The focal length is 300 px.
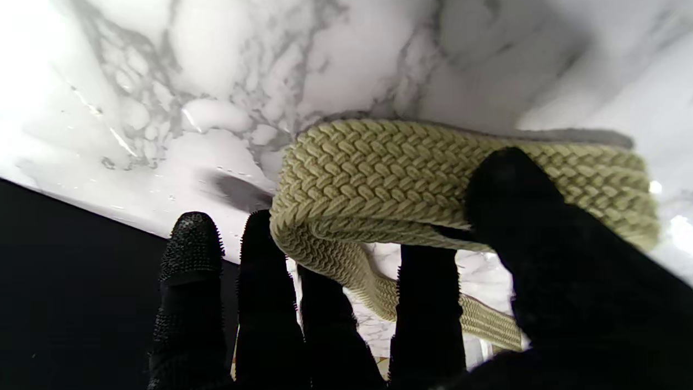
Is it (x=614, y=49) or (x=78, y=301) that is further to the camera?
(x=78, y=301)

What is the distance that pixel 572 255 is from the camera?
5.7 cm

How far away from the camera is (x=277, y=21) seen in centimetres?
7.5

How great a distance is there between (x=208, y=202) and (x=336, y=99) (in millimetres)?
88

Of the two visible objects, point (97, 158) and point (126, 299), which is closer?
point (97, 158)

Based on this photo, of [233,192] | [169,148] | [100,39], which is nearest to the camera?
[100,39]

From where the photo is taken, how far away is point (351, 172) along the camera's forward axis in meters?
0.09

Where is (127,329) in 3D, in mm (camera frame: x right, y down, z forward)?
(-111, 68, 148)

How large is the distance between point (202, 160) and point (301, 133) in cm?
4.4

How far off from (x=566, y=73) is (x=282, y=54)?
0.08m

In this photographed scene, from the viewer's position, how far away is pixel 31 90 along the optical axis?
9.1cm

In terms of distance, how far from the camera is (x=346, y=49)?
0.269 ft

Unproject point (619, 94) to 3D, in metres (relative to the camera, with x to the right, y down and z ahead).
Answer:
(0.084, -0.031, 0.094)

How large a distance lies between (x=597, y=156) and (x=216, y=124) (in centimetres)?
12.5

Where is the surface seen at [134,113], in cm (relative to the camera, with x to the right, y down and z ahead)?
(-7.1, -2.7, 10.0)

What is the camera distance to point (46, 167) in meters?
0.12

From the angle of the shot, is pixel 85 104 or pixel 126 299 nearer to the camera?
pixel 85 104

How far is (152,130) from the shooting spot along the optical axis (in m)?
0.11

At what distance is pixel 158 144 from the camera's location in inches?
4.40

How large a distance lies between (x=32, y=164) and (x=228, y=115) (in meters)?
0.09

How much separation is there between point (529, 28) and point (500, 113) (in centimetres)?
2.8

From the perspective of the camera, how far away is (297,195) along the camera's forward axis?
0.301ft

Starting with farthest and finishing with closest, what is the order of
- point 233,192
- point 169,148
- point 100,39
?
1. point 233,192
2. point 169,148
3. point 100,39
